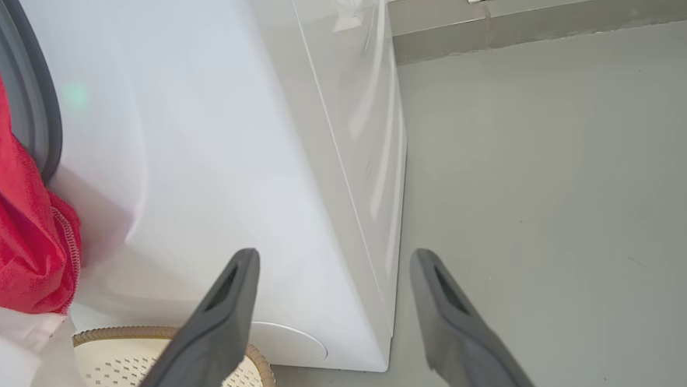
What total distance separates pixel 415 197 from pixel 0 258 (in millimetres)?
494

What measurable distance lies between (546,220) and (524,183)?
7.6 cm

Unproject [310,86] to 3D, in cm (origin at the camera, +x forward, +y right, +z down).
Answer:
(21.1, -1.8, -6.0)

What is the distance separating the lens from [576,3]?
2.569 ft

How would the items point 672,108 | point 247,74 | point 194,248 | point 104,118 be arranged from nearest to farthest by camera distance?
point 247,74
point 104,118
point 194,248
point 672,108

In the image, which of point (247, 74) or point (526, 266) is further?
point (526, 266)

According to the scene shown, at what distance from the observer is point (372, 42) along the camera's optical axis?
0.397m

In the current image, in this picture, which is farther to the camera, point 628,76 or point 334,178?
point 628,76

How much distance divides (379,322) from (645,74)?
2.167ft

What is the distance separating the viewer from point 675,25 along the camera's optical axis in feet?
2.473

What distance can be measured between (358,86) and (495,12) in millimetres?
669

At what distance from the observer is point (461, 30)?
0.845 meters

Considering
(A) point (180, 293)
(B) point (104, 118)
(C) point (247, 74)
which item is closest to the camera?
(C) point (247, 74)

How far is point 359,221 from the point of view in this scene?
0.306m

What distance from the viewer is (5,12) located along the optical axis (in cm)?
18.1

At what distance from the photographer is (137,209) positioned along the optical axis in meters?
0.260

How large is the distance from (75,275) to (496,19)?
876 millimetres

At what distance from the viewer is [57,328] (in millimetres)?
258

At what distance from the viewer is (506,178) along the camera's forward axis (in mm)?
577

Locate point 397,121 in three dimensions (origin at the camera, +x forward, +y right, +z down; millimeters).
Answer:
(568, 78, -107)

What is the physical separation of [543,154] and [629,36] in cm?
39.1

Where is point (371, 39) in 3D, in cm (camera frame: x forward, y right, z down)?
(39.8, 2.8, -16.0)

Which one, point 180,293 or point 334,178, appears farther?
point 180,293
